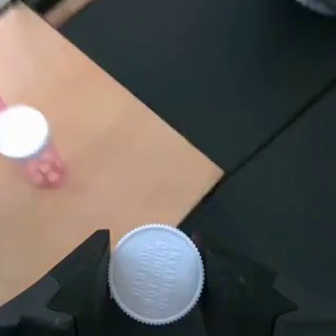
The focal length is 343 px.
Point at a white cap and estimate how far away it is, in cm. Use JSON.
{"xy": [157, 274], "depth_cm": 9.1}
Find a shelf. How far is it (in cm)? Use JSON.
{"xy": [118, 151], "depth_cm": 22.0}
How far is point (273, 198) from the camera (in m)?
0.256
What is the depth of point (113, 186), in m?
0.213
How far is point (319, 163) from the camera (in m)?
0.263
